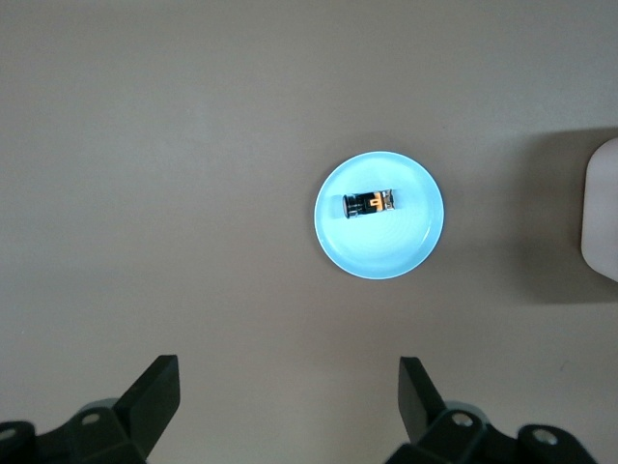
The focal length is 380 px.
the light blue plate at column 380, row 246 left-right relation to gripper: Right
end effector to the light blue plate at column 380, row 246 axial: 40.1 cm
